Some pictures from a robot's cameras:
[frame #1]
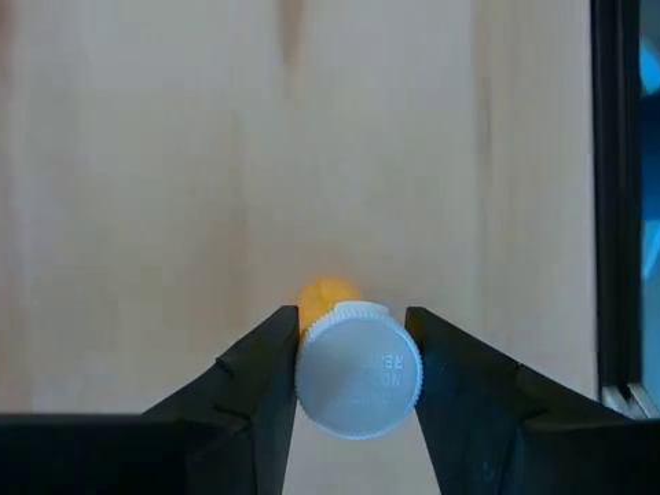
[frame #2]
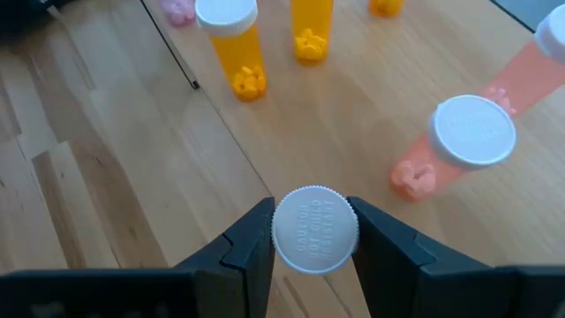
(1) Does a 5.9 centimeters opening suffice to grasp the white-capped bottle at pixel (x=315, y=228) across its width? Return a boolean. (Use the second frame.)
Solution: true
